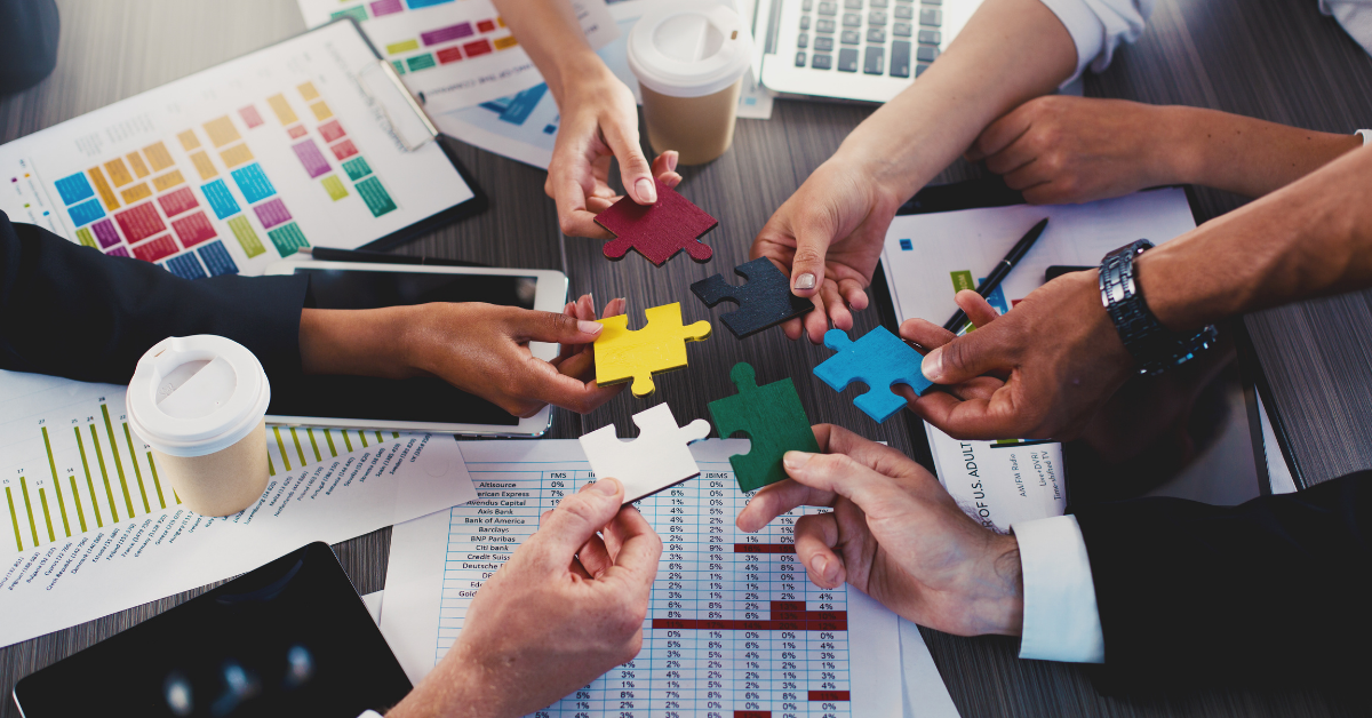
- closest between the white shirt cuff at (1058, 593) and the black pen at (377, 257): the white shirt cuff
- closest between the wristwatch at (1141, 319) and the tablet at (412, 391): the wristwatch
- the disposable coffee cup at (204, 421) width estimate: 0.097 metres
